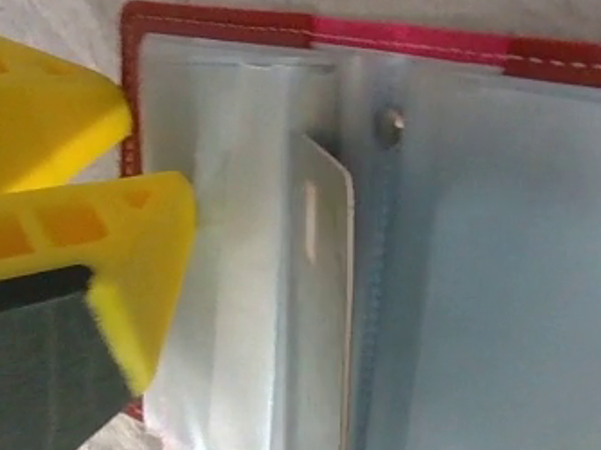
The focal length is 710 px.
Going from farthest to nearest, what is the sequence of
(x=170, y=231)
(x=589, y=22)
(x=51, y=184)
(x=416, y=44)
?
(x=51, y=184) > (x=170, y=231) > (x=416, y=44) > (x=589, y=22)

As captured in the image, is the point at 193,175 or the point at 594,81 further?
the point at 193,175

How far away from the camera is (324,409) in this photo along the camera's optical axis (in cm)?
12.9

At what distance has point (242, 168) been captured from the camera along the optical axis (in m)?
0.137

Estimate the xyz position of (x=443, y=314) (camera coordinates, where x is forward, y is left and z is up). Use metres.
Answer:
(0.119, -0.025, -0.015)

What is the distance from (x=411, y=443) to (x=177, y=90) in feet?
0.280

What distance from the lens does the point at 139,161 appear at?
6.93 inches

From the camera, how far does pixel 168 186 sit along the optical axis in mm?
137

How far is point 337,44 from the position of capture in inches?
5.06

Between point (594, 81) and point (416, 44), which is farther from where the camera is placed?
point (416, 44)

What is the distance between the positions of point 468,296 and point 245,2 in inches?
2.89

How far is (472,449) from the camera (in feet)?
0.388

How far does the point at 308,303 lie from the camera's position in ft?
0.425

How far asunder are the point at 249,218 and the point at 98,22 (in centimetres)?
8.2

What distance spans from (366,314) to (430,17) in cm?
5.2

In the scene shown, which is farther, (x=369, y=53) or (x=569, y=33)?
(x=369, y=53)

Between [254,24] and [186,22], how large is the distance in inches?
0.89

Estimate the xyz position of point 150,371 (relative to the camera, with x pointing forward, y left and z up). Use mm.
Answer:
(134, 29, -28)

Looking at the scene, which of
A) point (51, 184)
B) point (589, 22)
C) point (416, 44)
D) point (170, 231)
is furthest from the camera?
point (51, 184)

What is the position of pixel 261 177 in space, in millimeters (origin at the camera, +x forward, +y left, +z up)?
(133, 7, 9)

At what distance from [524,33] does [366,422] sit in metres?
0.076

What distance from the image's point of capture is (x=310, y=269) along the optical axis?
0.420ft

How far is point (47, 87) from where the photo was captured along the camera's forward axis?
0.154 m
